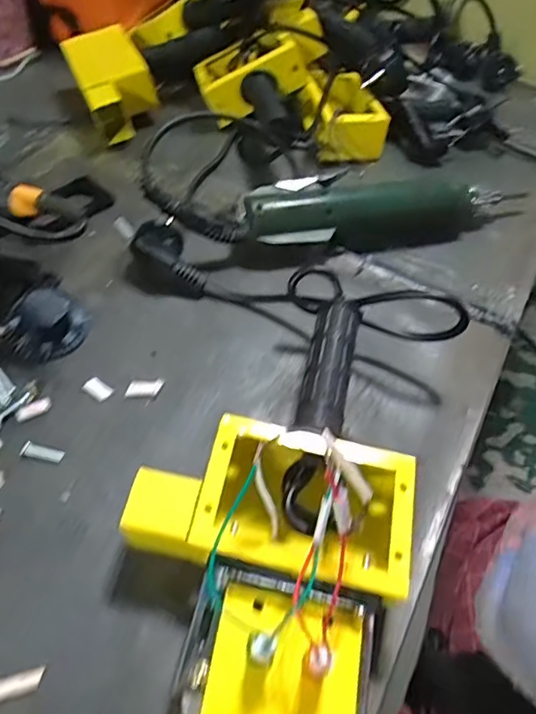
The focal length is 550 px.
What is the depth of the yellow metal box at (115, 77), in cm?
52.4
